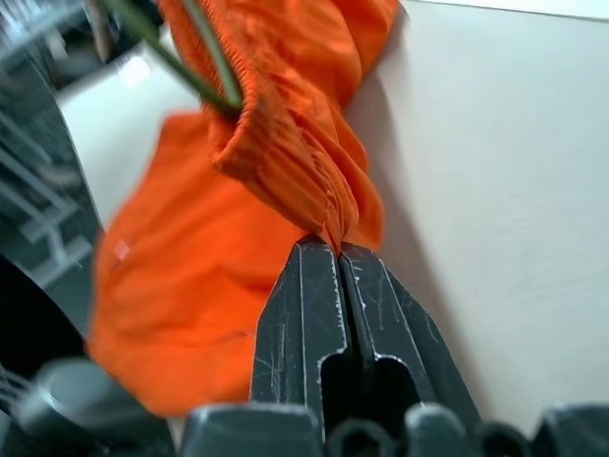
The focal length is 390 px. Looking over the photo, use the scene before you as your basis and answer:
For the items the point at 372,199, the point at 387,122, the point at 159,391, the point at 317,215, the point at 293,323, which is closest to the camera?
the point at 293,323

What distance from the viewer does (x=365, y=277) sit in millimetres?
72

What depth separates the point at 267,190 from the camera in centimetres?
8.2

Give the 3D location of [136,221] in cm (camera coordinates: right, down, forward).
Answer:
(-12.1, -0.5, 27.8)

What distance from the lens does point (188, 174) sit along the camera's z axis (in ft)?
0.914

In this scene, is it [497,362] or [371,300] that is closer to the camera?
[371,300]

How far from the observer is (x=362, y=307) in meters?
0.066

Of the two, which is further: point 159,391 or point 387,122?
point 387,122

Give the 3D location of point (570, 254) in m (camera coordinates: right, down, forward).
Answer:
(0.126, 0.012, 0.183)

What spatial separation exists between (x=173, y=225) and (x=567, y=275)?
226 millimetres

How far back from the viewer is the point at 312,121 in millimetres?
128

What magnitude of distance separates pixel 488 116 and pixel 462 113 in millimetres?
18

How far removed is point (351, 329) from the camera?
0.064 meters

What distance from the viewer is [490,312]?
0.180 metres

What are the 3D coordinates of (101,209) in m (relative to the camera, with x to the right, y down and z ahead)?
(-0.193, -0.018, 0.367)

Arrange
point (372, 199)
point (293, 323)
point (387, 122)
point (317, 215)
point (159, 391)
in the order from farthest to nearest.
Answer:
1. point (387, 122)
2. point (159, 391)
3. point (372, 199)
4. point (317, 215)
5. point (293, 323)

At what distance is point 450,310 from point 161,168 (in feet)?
0.749

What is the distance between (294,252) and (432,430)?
0.040 meters

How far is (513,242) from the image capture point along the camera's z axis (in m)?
0.197

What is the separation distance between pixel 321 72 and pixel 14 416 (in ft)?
1.473

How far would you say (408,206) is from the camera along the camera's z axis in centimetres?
23.6

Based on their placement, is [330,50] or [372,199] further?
[330,50]

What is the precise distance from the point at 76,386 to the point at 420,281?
0.390 m
